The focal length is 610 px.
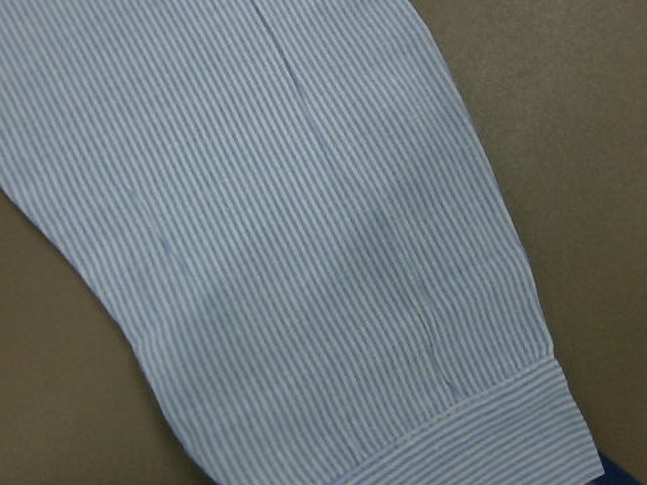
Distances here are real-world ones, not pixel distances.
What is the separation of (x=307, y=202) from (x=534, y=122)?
8.8cm

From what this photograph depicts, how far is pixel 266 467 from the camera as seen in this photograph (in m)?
0.20

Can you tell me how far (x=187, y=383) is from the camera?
0.20m

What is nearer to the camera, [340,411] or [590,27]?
[340,411]

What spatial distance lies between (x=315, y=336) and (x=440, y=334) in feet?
0.14

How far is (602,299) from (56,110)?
0.20 meters

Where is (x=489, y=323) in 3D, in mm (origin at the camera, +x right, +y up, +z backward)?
(55, -27, -206)

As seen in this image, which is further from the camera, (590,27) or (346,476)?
(590,27)

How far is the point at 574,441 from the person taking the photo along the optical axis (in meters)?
0.20

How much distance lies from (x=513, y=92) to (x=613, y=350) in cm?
9.7

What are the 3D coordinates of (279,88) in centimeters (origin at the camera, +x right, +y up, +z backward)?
(-1.5, 5.3, -20.9)

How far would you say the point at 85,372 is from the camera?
0.20 m

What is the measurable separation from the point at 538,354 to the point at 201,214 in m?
0.12

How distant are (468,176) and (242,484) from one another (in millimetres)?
124

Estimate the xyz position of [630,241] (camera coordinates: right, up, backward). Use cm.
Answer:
(10.9, 0.0, -21.7)

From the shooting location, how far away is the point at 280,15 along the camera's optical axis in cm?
21.2

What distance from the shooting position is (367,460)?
0.20m

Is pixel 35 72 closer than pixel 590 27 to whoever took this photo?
Yes

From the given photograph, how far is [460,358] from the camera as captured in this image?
0.669ft

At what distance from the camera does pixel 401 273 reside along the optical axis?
0.20 meters

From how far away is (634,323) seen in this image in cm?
21.4
